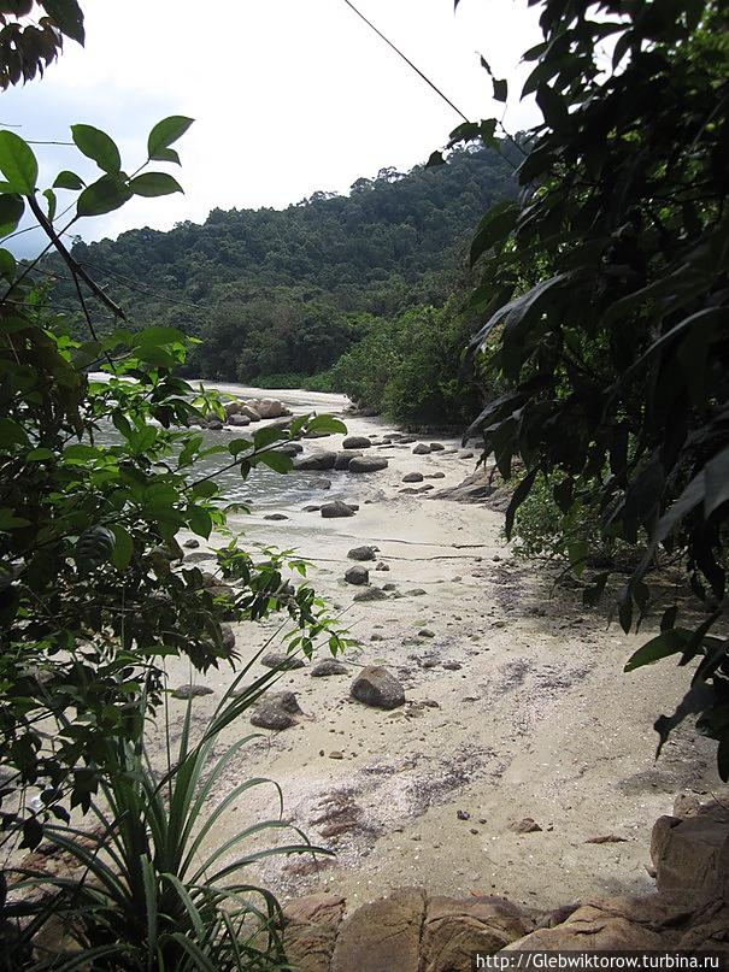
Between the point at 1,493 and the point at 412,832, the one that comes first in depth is the point at 1,493.
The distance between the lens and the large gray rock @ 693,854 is 4.90 m.
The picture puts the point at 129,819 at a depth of 4.64 m.
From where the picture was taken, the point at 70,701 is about 3.76 m away.
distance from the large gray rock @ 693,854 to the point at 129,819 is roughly 2.73 m
